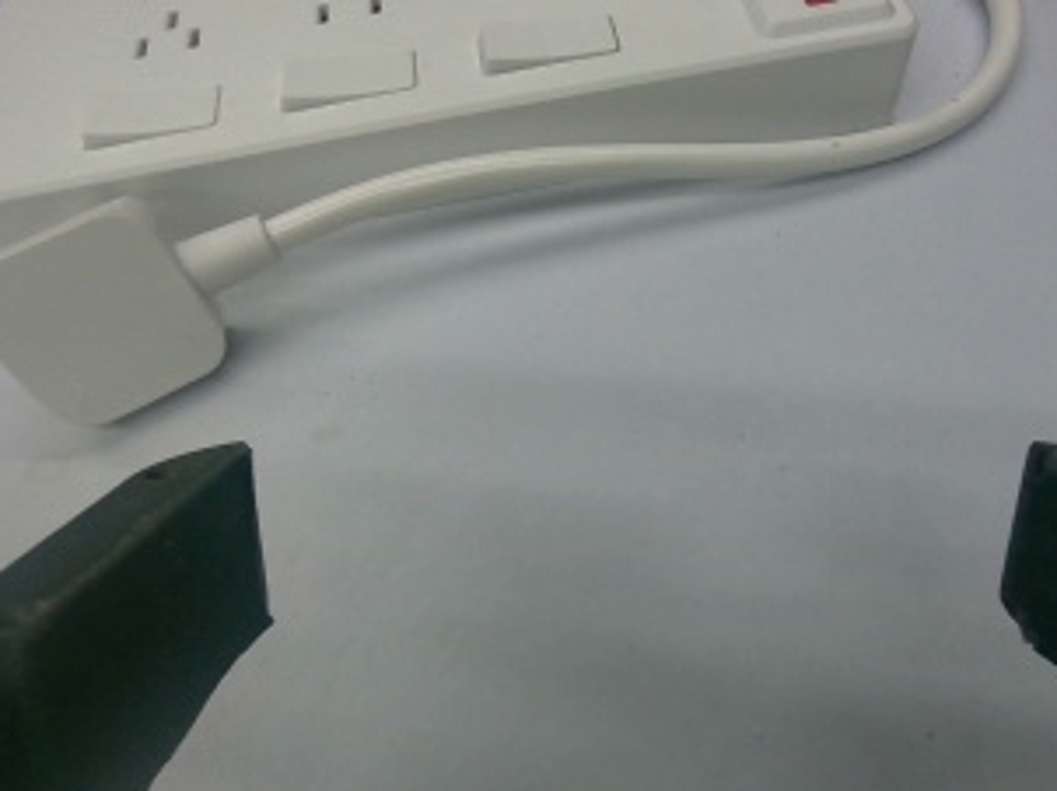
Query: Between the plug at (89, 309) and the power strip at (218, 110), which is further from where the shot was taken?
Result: power strip
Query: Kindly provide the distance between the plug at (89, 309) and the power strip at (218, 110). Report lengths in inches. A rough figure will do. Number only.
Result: 2
